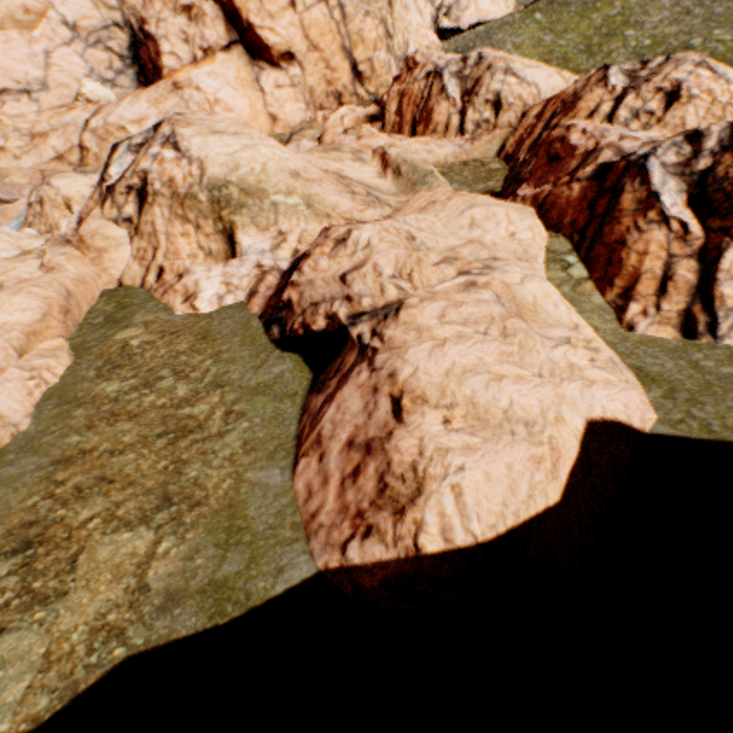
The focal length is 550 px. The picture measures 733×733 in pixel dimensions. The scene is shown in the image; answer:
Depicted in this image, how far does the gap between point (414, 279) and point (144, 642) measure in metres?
11.2

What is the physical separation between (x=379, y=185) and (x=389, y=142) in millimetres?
6449

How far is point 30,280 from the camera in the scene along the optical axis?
22.0 meters

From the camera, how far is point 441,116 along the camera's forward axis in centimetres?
4374

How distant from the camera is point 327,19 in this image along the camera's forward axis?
183ft

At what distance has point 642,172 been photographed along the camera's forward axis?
19.7m

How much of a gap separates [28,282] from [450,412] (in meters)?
17.9

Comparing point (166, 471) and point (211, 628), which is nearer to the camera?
point (211, 628)

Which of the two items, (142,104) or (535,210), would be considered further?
(142,104)

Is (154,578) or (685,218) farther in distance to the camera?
(685,218)

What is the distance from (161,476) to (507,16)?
77.2 m

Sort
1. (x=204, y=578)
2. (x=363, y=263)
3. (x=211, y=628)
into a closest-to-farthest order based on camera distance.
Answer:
(x=211, y=628) < (x=204, y=578) < (x=363, y=263)

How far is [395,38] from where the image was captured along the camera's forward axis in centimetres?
6225

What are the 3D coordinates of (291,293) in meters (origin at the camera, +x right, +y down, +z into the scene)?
(-2.51, -2.55, 19.13)

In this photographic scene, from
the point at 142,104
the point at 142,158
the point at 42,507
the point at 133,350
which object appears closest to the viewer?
the point at 42,507

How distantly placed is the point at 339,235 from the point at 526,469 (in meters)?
10.7

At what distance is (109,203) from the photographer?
1049 inches

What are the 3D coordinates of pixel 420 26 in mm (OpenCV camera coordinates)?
(6927, -42385, 66468)

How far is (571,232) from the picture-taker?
21880mm

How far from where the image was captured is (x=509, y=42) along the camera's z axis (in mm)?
63425

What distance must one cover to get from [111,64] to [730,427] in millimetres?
65976

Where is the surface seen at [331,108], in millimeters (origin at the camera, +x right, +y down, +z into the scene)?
(-3747, -28574, 60053)

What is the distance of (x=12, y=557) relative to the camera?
13208mm
